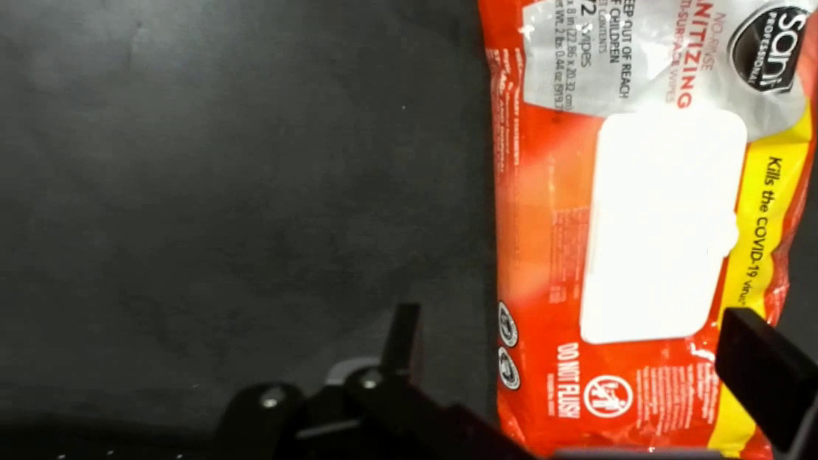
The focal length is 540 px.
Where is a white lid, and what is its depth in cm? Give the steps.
Pixel: (664, 229)
Opposite edges: (589, 220), (737, 234)
Size in the image = √((737 - 589)² + (234 - 220)²) = 149 px
Physical size ≈ 6.5 cm
Depth = focal length × physical size / size in the image = 540 × 6.5 / 149 = 23.6 cm
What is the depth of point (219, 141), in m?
0.254
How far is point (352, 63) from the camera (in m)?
0.243
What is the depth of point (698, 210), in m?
0.228
